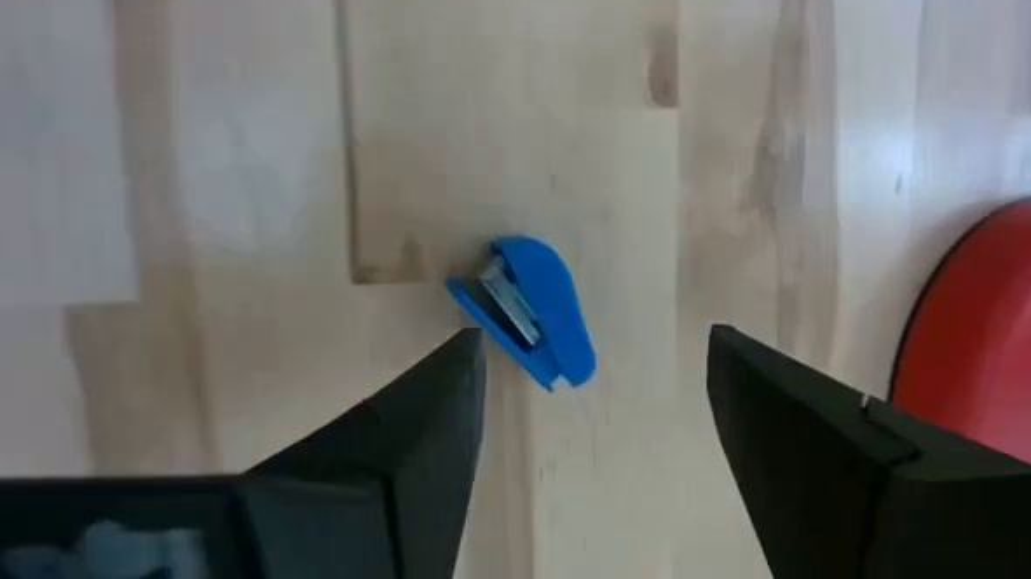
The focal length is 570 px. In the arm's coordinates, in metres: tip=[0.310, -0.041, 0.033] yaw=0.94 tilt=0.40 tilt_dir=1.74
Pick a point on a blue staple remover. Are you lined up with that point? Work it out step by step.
Blue staple remover: pixel (524, 313)
Going straight down, the gripper lands at: (571, 335)
Gap right in the image ≈ -0.011 m
Gap up in the image ≈ 0.006 m
Image right, in the arm's axes = (cos(yaw), sin(yaw)) = (cos(0.94), sin(0.94)) = (0.590, 0.808)
Image up, in the arm's axes = (-sin(yaw), cos(yaw)) = (-0.808, 0.590)
Move = gap right × image right + gap up × image up = -0.011 × (0.590, 0.808) + 0.006 × (-0.808, 0.590) = (-0.011, -0.005) m
Goal = tip + move = (0.310, -0.041) + (-0.011, -0.005) = (0.299, -0.046) m
Distance to move = √((-0.011)² + (-0.005)²) = 0.012 m
Lined up (within 0.02 m)? 0.012 < 0.02, so yes
